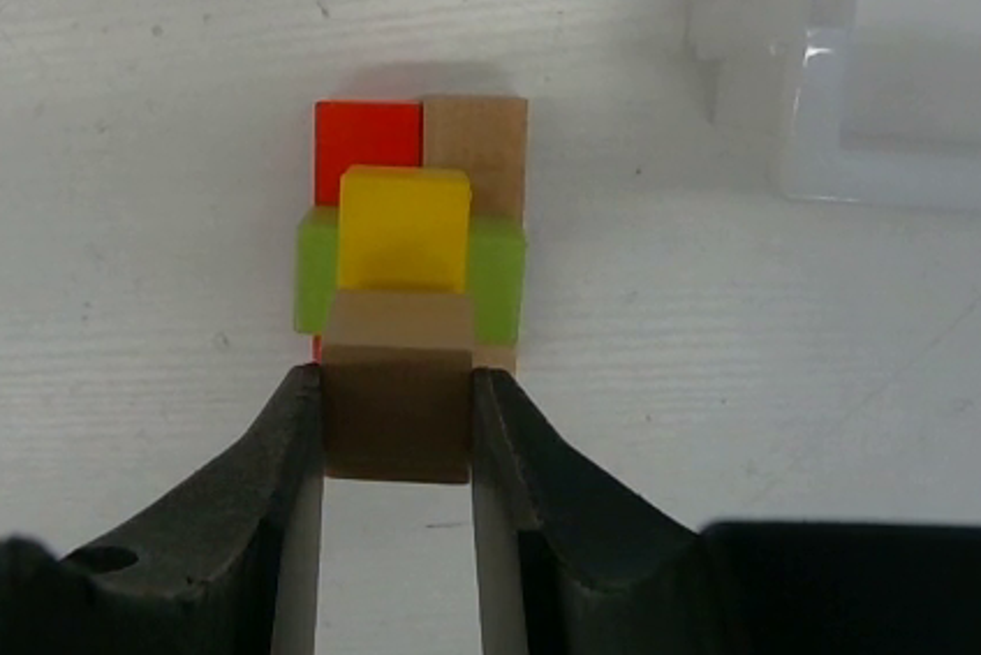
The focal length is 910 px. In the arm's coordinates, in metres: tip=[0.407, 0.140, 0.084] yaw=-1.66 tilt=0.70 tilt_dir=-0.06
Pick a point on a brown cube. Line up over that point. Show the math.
Brown cube: at (396, 352)
Spot straight below the gripper: (405, 371)
Error right in the image ≈ -0.001 m
Error up in the image ≈ 0.005 m
Image right, in the arm's axes = (cos(yaw), sin(yaw)) = (cos(-1.66), sin(-1.66)) = (-0.089, -0.996)
Image up, in the arm's axes = (-sin(yaw), cos(yaw)) = (0.996, -0.089)
Move = error right × image right + error up × image up = -0.001 × (-0.089, -0.996) + 0.005 × (0.996, -0.089) = (0.005, 0.001) m
New position = tip + move = (0.407, 0.140) + (0.005, 0.001) = (0.412, 0.141) m
Length of the move = √(0.005² + 0.001²) = 0.005 m
Lined up before moving (within 0.02 m)? 0.005 < 0.02, so yes
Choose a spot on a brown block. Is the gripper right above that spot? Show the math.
Brown block: at (475, 149)
Spot straight below the gripper: (405, 371)
Error right in the image ≈ 0.014 m
Error up in the image ≈ 0.032 m
Image right, in the arm's axes = (cos(yaw), sin(yaw)) = (cos(-1.66), sin(-1.66)) = (-0.089, -0.996)
Image up, in the arm's axes = (-sin(yaw), cos(yaw)) = (0.996, -0.089)
Move = error right × image right + error up × image up = 0.014 × (-0.089, -0.996) + 0.032 × (0.996, -0.089) = (0.031, -0.017) m
New position = tip + move = (0.407, 0.140) + (0.031, -0.017) = (0.438, 0.123) m
Length of the move = √(0.031² + (-0.017)²) = 0.035 m
Lined up (within 0.02 m)? 0.035 ≥ 0.02, so no
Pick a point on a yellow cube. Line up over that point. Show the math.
Yellow cube: at (401, 230)
Spot straight below the gripper: (405, 371)
Error right in the image ≈ -0.002 m
Error up in the image ≈ 0.020 m
Image right, in the arm's axes = (cos(yaw), sin(yaw)) = (cos(-1.66), sin(-1.66)) = (-0.089, -0.996)
Image up, in the arm's axes = (-sin(yaw), cos(yaw)) = (0.996, -0.089)
Move = error right × image right + error up × image up = -0.002 × (-0.089, -0.996) + 0.020 × (0.996, -0.089) = (0.020, 0.000) m
New position = tip + move = (0.407, 0.140) + (0.020, 0.000) = (0.427, 0.140) m
Length of the move = √(0.020² + 0.000²) = 0.02000 m
Lined up before moving (within 0.02 m)? 0.02000 ≥ 0.02, so no
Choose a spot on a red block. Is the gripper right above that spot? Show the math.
Red block: at (364, 133)
Spot straight below the gripper: (405, 371)
Error right in the image ≈ -0.012 m
Error up in the image ≈ 0.036 m
Image right, in the arm's axes = (cos(yaw), sin(yaw)) = (cos(-1.66), sin(-1.66)) = (-0.089, -0.996)
Image up, in the arm's axes = (-sin(yaw), cos(yaw)) = (0.996, -0.089)
Move = error right × image right + error up × image up = -0.012 × (-0.089, -0.996) + 0.036 × (0.996, -0.089) = (0.037, 0.009) m
New position = tip + move = (0.407, 0.140) + (0.037, 0.009) = (0.444, 0.149) m
Length of the move = √(0.037² + 0.009²) = 0.038 m
Lined up (within 0.02 m)? 0.038 ≥ 0.02, so no
